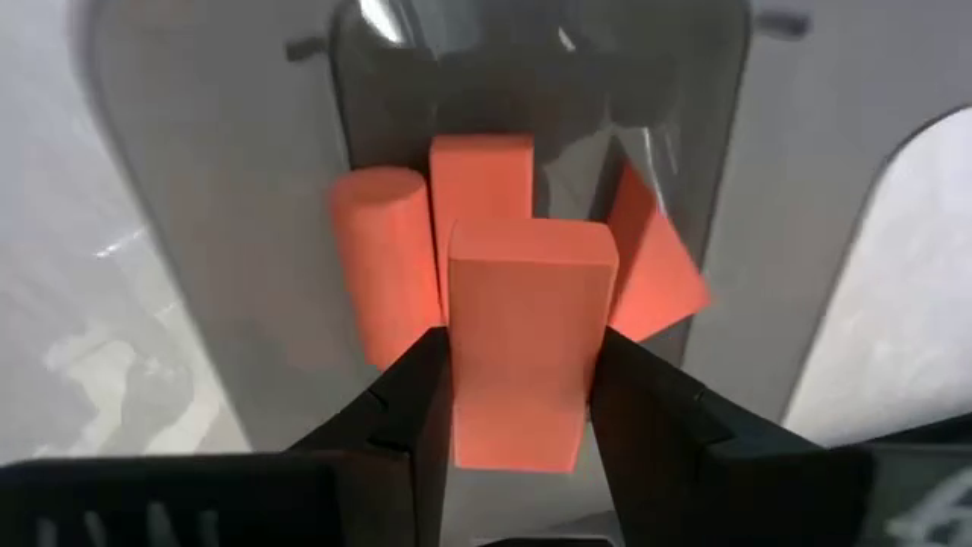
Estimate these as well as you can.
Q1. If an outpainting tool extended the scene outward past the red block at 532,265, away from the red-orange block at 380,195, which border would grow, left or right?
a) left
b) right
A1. b

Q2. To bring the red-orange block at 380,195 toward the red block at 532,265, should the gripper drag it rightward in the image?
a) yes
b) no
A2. a

